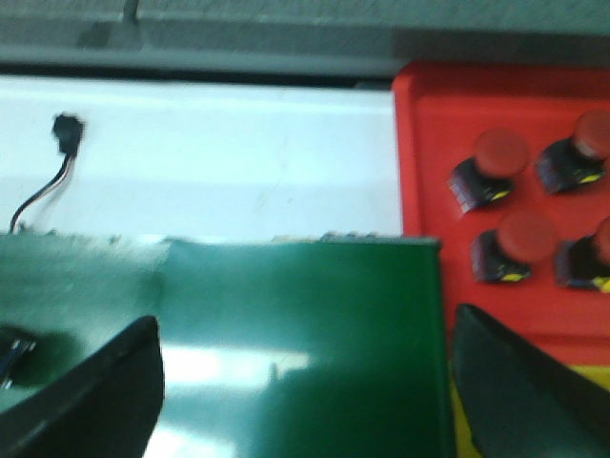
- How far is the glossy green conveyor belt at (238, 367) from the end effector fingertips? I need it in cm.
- 18 cm.
